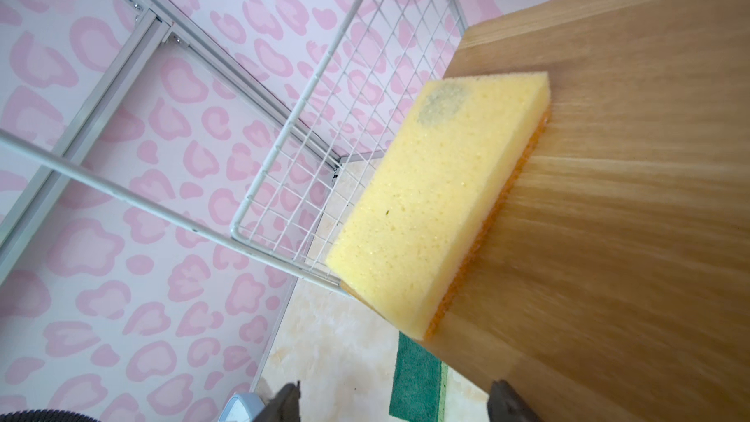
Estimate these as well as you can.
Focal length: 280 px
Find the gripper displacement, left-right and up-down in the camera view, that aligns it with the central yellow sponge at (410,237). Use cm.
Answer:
0.9 right / 3.8 up
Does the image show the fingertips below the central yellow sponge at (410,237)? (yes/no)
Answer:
yes
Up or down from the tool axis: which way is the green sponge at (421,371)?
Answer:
down
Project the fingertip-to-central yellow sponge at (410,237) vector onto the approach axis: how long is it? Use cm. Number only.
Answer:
4.1
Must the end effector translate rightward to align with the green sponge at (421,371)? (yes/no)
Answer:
yes
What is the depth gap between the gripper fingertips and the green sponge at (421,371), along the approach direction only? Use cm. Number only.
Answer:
18.7
